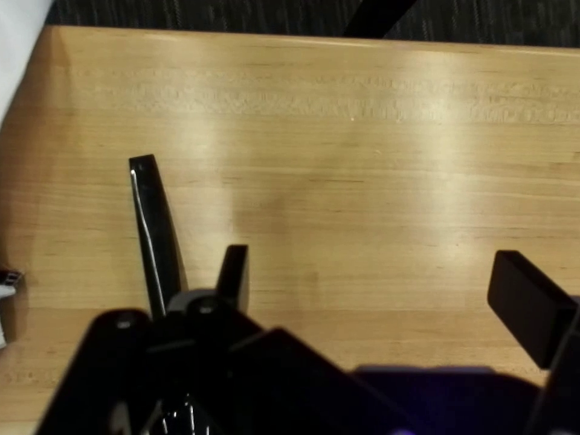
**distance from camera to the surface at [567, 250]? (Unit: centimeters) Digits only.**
31

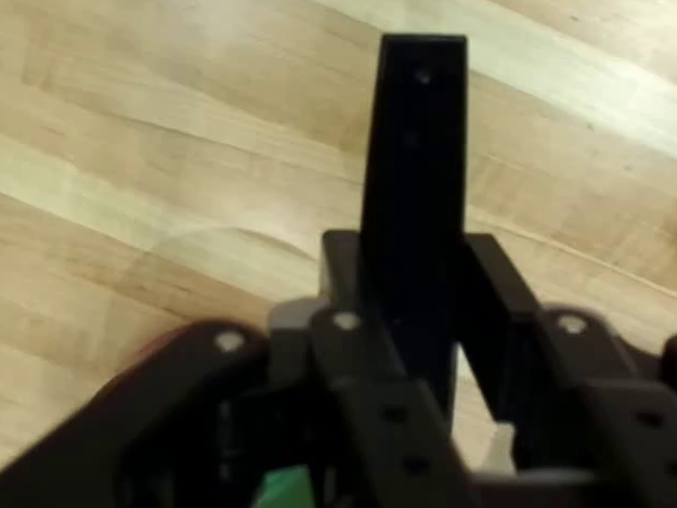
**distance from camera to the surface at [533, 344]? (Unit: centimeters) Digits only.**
13

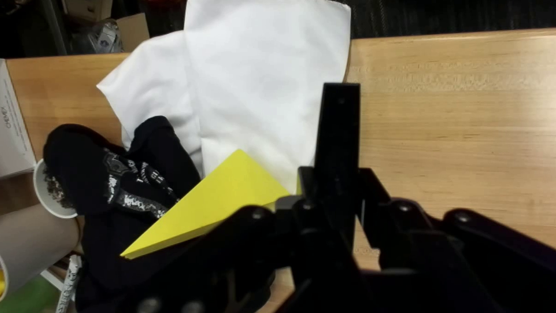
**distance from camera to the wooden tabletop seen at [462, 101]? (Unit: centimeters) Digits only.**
33

